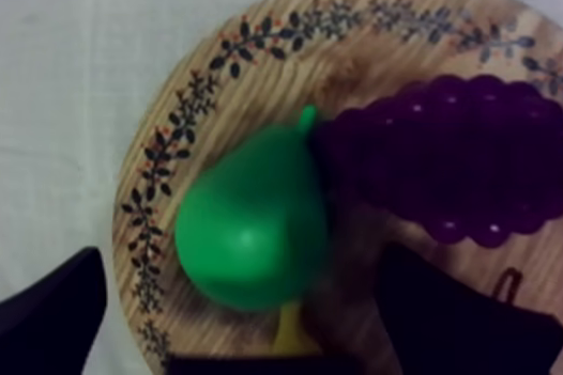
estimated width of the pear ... 6.6 cm
